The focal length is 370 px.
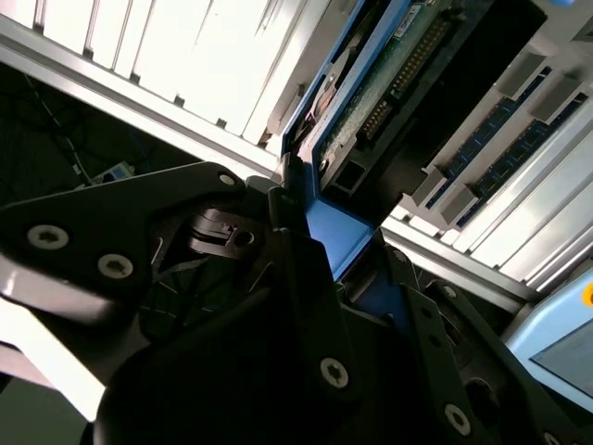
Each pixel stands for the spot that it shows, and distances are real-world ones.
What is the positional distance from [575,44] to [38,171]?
1.469m

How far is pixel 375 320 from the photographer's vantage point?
95 mm

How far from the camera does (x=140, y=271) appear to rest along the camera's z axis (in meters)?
0.069

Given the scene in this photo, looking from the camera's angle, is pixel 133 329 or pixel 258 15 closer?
pixel 133 329

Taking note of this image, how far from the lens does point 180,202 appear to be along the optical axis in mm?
91

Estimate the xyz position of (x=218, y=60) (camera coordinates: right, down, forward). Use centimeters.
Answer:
(-6.3, -13.0, 29.7)

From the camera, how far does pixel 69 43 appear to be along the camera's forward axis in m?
0.293

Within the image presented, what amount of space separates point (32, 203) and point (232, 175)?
0.180 feet

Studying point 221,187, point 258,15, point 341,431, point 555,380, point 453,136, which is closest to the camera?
point 341,431

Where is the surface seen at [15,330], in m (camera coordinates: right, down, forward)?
(-0.051, 0.020, 0.067)

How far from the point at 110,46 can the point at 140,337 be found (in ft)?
0.996

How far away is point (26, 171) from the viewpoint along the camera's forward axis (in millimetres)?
1250

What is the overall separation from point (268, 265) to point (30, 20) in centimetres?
32.5

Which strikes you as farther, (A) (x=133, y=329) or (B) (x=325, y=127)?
(B) (x=325, y=127)

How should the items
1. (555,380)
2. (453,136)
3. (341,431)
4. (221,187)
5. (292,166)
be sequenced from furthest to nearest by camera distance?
(555,380) > (453,136) > (292,166) > (221,187) > (341,431)

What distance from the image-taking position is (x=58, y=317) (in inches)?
2.53

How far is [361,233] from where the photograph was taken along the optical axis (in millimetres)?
126

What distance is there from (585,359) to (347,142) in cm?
45.7

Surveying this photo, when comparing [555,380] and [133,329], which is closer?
[133,329]

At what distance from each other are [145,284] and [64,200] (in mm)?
26

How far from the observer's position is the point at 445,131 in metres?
0.110

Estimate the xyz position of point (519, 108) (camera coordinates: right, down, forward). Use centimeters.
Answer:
(16.8, -8.4, 27.2)

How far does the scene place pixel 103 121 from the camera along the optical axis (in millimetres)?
1165
